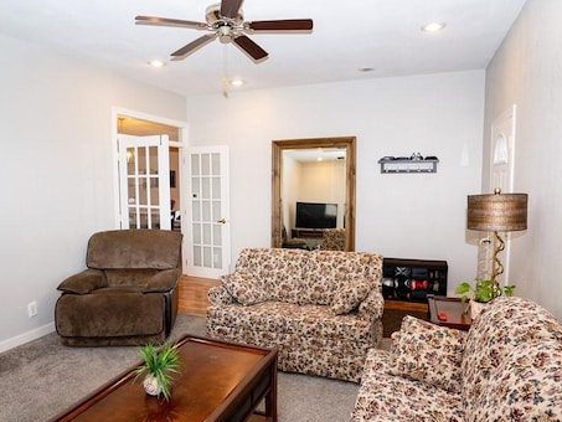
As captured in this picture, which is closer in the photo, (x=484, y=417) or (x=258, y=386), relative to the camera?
(x=484, y=417)

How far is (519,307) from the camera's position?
1.85 meters

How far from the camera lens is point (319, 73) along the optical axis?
4813 mm

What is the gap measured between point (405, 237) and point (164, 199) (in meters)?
3.13

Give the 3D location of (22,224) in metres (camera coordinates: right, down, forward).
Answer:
(-2.43, 0.12, 3.57)

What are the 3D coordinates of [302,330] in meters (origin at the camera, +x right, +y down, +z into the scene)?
(0.16, 0.91, 2.95)

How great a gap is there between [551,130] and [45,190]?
13.7 ft

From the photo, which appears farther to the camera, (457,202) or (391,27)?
(457,202)

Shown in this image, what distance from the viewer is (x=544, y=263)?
92.9 inches

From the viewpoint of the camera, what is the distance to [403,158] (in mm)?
5025

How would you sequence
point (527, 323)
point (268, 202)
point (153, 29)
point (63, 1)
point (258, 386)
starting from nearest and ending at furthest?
point (527, 323), point (258, 386), point (63, 1), point (153, 29), point (268, 202)

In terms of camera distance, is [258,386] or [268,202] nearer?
[258,386]

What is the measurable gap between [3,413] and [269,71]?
408 cm

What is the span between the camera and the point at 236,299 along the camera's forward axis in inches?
130

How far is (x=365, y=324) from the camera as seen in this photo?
287 cm

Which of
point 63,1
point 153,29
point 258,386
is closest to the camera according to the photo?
point 258,386

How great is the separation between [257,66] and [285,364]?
3.22m

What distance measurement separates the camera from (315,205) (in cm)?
555

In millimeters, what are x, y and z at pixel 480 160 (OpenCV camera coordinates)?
(2376, -594, 4783)

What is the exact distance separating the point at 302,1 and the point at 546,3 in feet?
5.07

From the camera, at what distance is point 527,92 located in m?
2.83

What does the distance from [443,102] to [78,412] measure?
15.9 ft

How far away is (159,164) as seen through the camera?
491 centimetres
